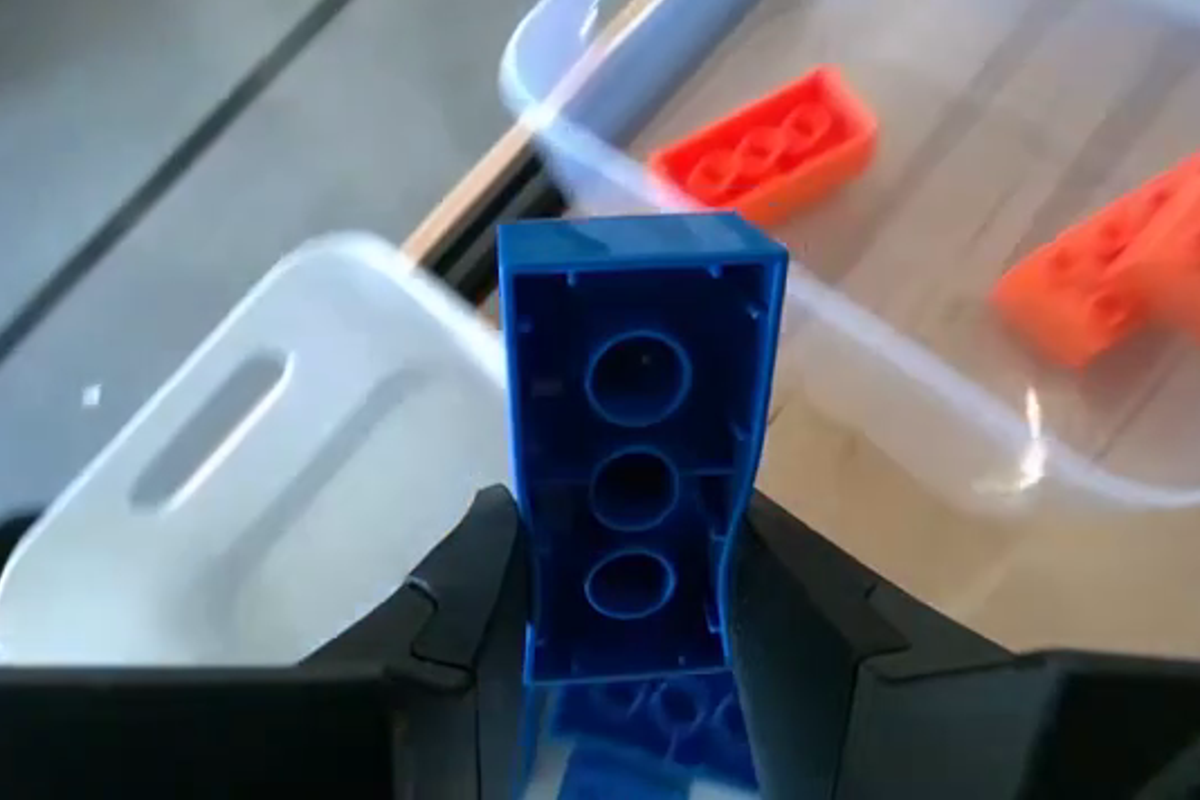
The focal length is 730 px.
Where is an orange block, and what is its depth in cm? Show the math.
Position in the image: (789, 147)
Opposite edges: (693, 199), (867, 109)
Size in pixels = √((867 − 693)² + (199 − 109)²) = 196 px
Physical size ≈ 6.0 cm
Depth = focal length × physical size ÷ size in pixels = 730 × 6.0 ÷ 196 = 22.3 cm
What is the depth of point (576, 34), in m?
0.218
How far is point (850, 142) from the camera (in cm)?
22.1
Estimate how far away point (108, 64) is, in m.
1.748
